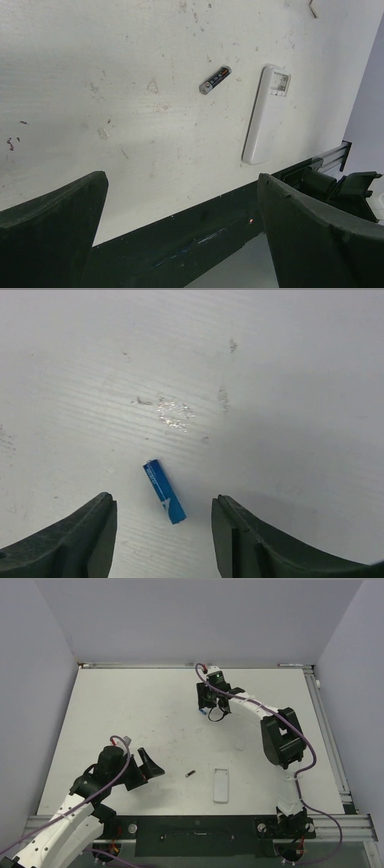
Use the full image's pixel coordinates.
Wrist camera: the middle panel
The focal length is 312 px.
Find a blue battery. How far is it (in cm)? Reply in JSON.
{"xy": [165, 491], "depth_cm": 19.9}
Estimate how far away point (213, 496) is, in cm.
19.9
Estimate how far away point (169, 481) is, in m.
0.202
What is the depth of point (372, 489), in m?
0.186
